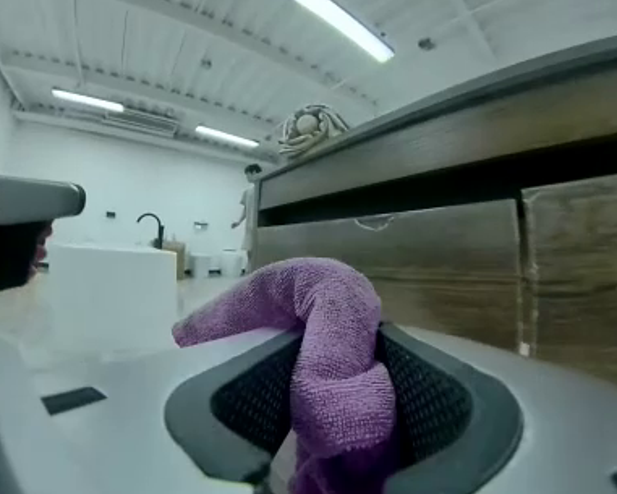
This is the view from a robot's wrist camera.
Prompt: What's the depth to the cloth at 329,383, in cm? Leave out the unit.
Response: 8.8

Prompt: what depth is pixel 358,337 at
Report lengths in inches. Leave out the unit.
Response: 3.5

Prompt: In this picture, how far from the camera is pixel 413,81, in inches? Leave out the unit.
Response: 106.4

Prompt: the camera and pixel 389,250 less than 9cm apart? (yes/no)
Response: no

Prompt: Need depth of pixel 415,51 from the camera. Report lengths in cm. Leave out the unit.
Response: 211.4

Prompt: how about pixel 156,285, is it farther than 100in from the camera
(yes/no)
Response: no

